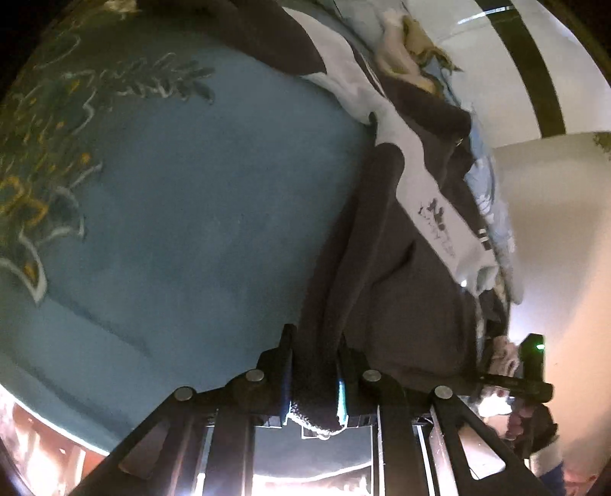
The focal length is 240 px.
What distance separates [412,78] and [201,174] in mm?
364

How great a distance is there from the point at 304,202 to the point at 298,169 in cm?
2.8

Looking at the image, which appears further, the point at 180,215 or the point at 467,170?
the point at 467,170

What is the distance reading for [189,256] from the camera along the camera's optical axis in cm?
12.4

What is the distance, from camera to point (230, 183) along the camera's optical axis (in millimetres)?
142

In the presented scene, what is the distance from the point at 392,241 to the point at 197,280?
0.171 m

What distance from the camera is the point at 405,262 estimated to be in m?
0.218

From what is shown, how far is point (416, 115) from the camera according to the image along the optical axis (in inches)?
10.87

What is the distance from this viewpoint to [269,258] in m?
0.154

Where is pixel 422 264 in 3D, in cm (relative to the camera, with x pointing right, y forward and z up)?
(12.7, 23.2, -0.2)

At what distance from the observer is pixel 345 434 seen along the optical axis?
0.179m

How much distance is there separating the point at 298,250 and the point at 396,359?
13.0 centimetres

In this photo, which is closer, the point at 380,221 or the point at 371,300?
the point at 380,221

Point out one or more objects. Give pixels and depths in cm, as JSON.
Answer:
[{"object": "teal floral blanket", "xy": [183, 214], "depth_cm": 12.3}, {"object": "dark sweatshirt", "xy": [401, 290], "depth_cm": 20.5}]

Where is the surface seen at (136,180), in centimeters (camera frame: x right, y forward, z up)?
(-10.0, 10.5, 4.9)

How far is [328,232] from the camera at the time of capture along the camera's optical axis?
18.5 centimetres

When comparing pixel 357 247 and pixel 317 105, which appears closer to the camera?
pixel 357 247

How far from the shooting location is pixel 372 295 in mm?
187
